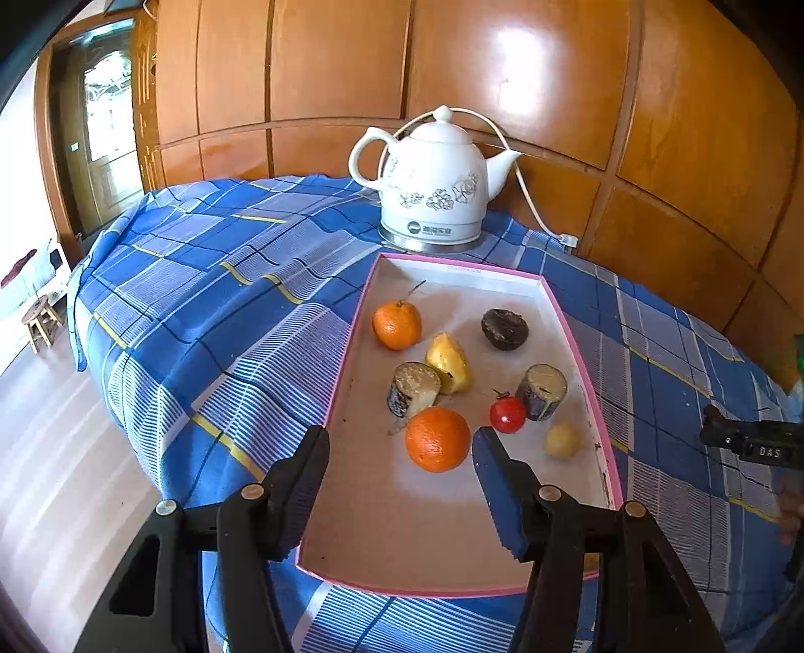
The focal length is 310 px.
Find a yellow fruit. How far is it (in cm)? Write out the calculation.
Pixel: (445, 356)
Endpoints: (434, 338), (462, 391)
Size in pixels = √((462 - 434)² + (391 - 338)²) = 60 px
Real size ≈ 4.5 cm
Distance from the camera = focal length · real size / size in pixels = 310 · 4.5 / 60 = 23.2 cm
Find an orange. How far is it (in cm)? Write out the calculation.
Pixel: (436, 436)
Endpoints: (438, 406), (438, 472)
Size in pixels = 472 - 406 = 66 px
Real size ≈ 3.8 cm
Distance from the camera = focal length · real size / size in pixels = 310 · 3.8 / 66 = 17.8 cm
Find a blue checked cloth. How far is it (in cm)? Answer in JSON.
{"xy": [177, 316], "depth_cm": 26.2}
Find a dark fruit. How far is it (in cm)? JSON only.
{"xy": [506, 329], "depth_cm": 25.5}
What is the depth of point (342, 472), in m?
0.180
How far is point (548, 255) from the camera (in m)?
0.432
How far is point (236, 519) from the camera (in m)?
0.060
